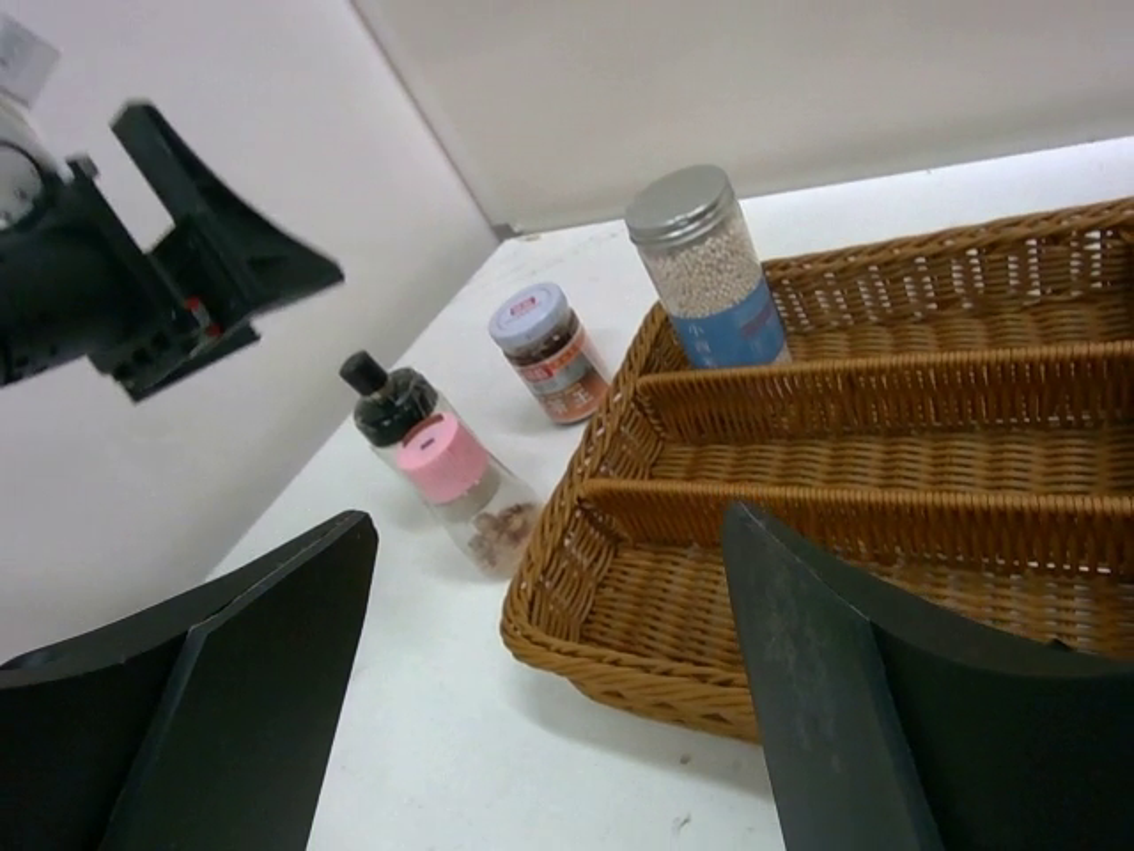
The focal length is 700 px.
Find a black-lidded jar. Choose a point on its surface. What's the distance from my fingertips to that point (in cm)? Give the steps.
Where the fingertips would meet: pixel (546, 522), depth ≈ 14.9 cm
Black-lidded jar: pixel (399, 399), depth ≈ 47.5 cm
Ahead = object depth − fingertip depth = 47.5 − 14.9 = 32.6 cm
Right of the fingertips ≈ -11.1 cm
Down from the fingertips ≈ -4.1 cm
Distance = √(ahead² + right² + down²) = √(32.6² + (-11.1)² + (-4.1)²) = 34.7 cm
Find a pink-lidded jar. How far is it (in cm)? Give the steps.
Position in the image: (486, 509)
Opposite edges: (441, 523), (500, 464)
Size in pixels = √((500 − 441)² + (523 − 464)²) = 83 px
Real size ≈ 5.2 cm
Distance = focal length × real size / size in pixels = 700 × 5.2 / 83 = 43.9 cm
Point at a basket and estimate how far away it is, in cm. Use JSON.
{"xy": [963, 468], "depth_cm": 34.6}
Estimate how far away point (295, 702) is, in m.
0.11
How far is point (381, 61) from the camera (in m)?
0.83
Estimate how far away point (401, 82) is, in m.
0.85
